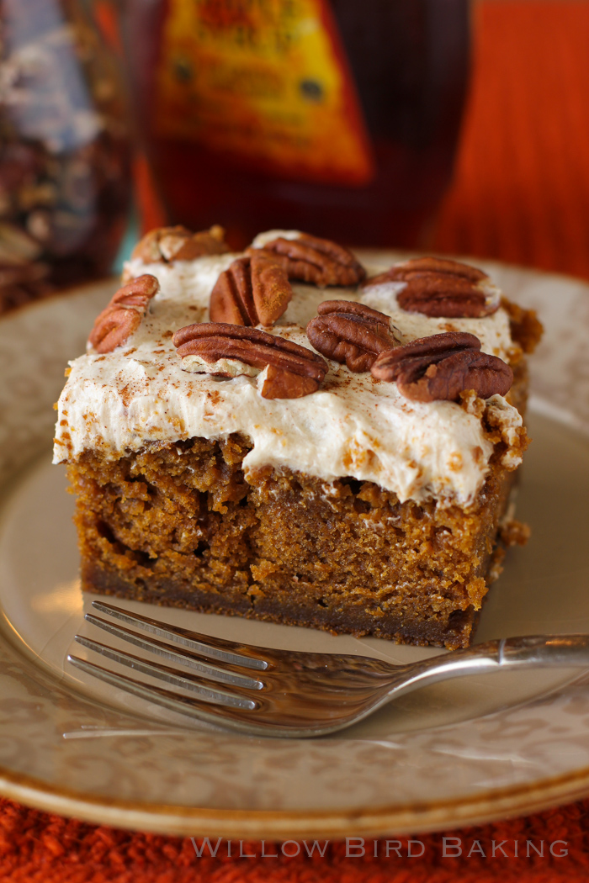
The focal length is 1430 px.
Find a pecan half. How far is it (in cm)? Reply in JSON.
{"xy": [252, 357], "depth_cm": 24.7}
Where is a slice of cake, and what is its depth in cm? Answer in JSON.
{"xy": [298, 436], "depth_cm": 24.3}
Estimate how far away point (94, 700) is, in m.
0.243
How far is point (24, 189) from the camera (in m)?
0.349
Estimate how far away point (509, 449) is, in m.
0.244
